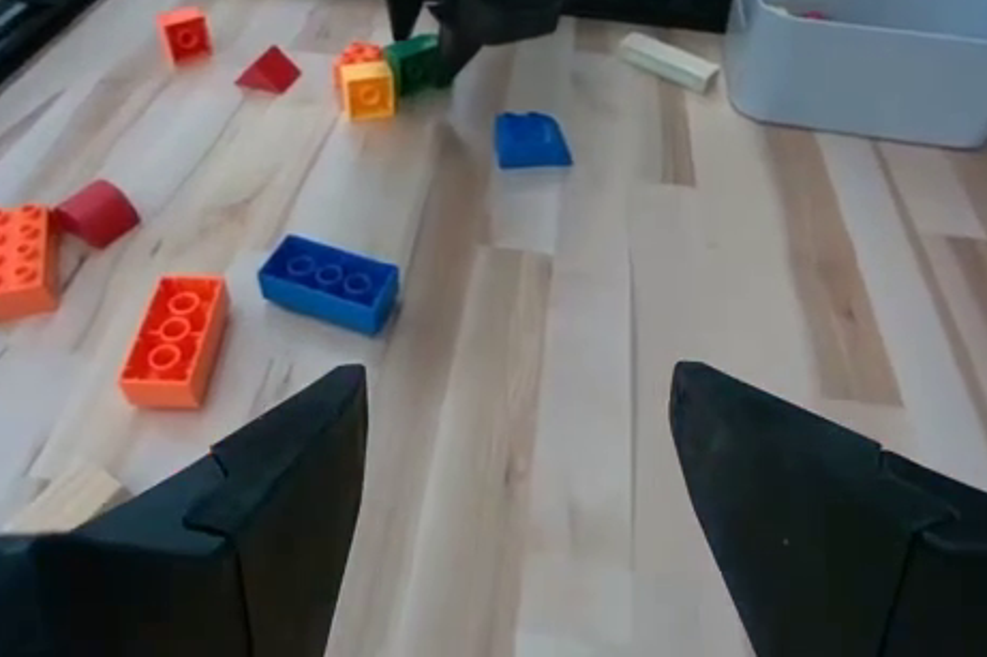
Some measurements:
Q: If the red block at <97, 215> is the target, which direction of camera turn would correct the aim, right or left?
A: Left.
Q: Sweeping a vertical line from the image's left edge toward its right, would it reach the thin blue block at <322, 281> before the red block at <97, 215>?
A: No.
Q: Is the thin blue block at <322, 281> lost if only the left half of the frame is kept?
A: No.
